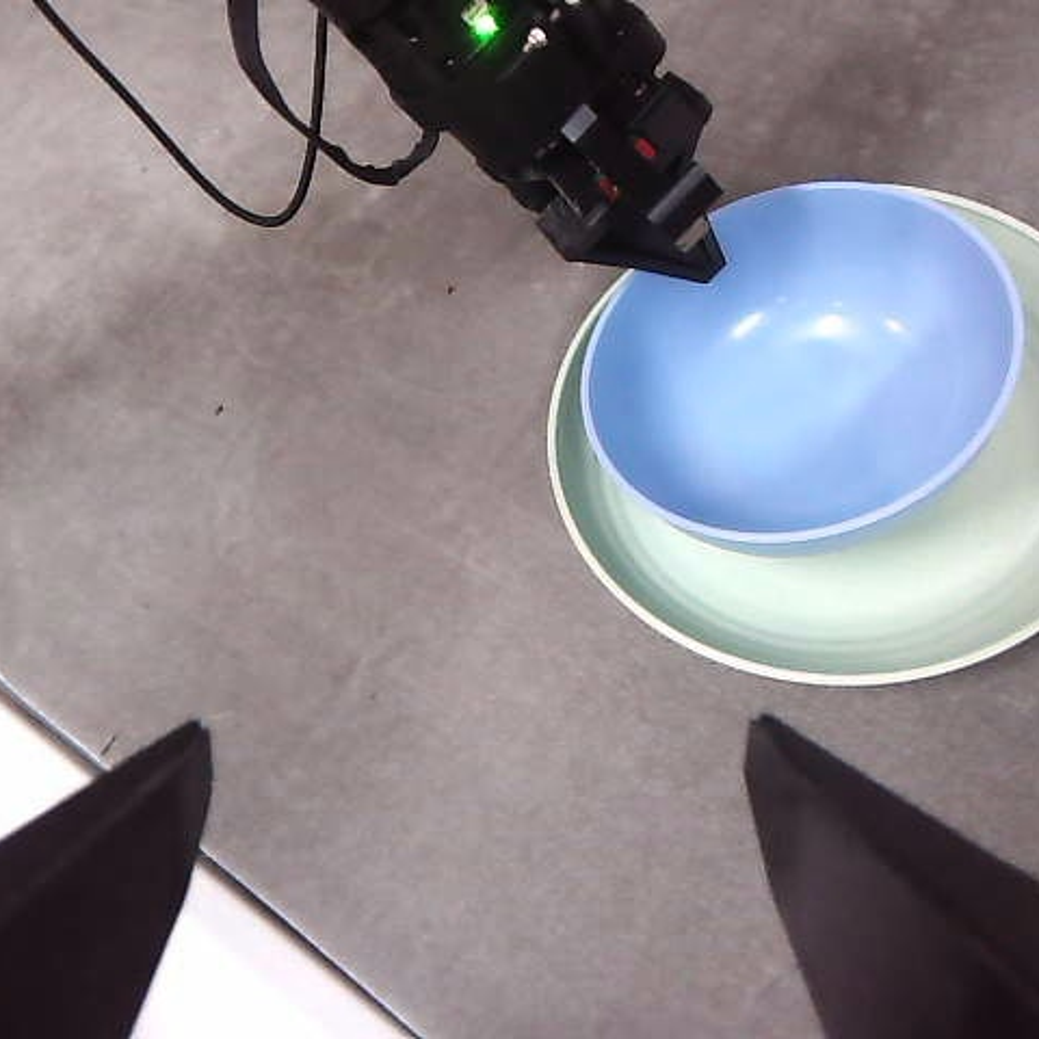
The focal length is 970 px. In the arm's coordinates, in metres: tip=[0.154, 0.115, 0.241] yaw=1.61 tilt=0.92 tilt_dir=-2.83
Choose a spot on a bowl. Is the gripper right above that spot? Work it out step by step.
Bowl: at (780, 405)
Spot straight below the gripper: (705, 940)
Gap right in the picture ≈ 0.048 m
Gap up in the picture ≈ 0.185 m
Picture right, in the arm's axes = (cos(yaw), sin(yaw)) = (cos(1.61), sin(1.61)) = (-0.039, 0.999)
Picture up, in the arm's axes = (-sin(yaw), cos(yaw)) = (-0.999, -0.039)
Move = gap right · picture right + gap up · picture up = 0.048 · (-0.039, 0.999) + 0.185 · (-0.999, -0.039) = (-0.187, 0.041) m
New position = tip + move = (0.154, 0.115) + (-0.187, 0.041) = (-0.033, 0.156) m
Length of the move = √((-0.187)² + 0.041²) = 0.191 m
Lined up (within 0.02 m)? 0.191 ≥ 0.02, so no
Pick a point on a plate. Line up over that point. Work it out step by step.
Plate: at (972, 572)
Spot straight below the gripper: (705, 940)
Gap right in the picture ≈ 0.099 m
Gap up in the picture ≈ 0.109 m
Picture right, in the arm's axes = (cos(yaw), sin(yaw)) = (cos(1.61), sin(1.61)) = (-0.039, 0.999)
Picture up, in the arm's axes = (-sin(yaw), cos(yaw)) = (-0.999, -0.039)
Move = gap right · picture right + gap up · picture up = 0.099 · (-0.039, 0.999) + 0.109 · (-0.999, -0.039) = (-0.113, 0.095) m
New position = tip + move = (0.154, 0.115) + (-0.113, 0.095) = (0.041, 0.210) m
Length of the move = √((-0.113)² + 0.095²) = 0.148 m
Lined up to begin with (within 0.02 m)? 0.148 ≥ 0.02, so no
